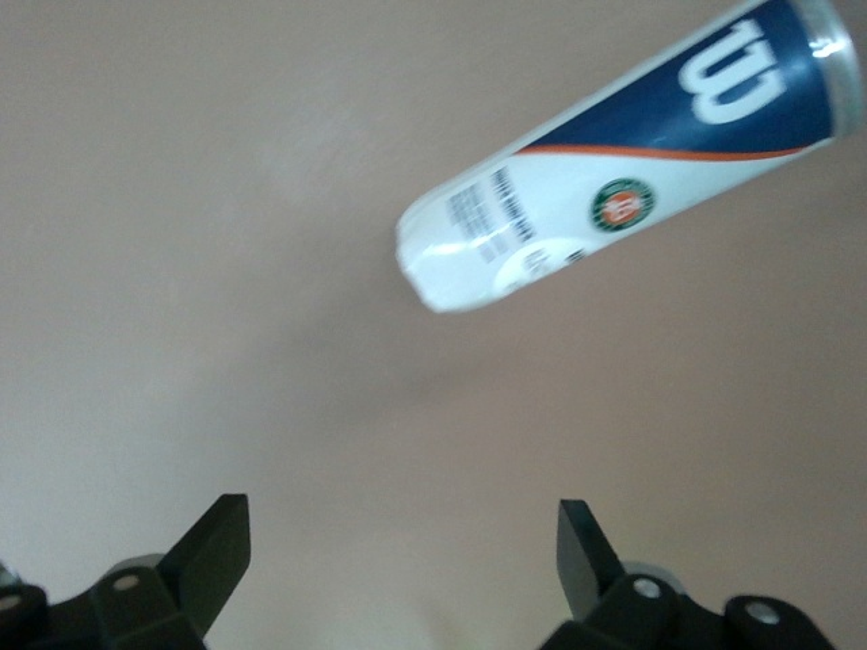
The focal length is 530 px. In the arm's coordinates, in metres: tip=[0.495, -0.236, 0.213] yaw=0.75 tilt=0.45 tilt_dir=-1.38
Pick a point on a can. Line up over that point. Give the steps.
Can: pixel (760, 88)
Going straight down, the gripper lands at: (502, 278)
Error right in the picture: about 0.110 m
Error up in the picture: about 0.120 m
Picture right, in the arm's axes = (cos(yaw), sin(yaw)) = (cos(0.75), sin(0.75)) = (0.732, 0.682)
Picture up, in the arm's axes = (-sin(yaw), cos(yaw)) = (-0.682, 0.732)
Move = error right * picture right + error up * picture up = 0.110 * (0.732, 0.682) + 0.120 * (-0.682, 0.732) = (-0.001, 0.163) m
New position = tip + move = (0.495, -0.236) + (-0.001, 0.163) = (0.494, -0.073) m
Length of the move = sqrt((-0.001)^2 + 0.163^2) = 0.163 m
Lined up before moving (within 0.02 m)? 0.163 >= 0.02, so no
